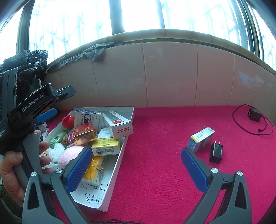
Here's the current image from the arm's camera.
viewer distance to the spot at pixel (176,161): 203 mm
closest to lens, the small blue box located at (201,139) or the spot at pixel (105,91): The small blue box located at (201,139)
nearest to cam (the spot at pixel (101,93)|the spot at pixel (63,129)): The spot at pixel (63,129)
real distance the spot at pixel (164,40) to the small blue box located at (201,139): 354 mm
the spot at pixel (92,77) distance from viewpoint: 386 mm
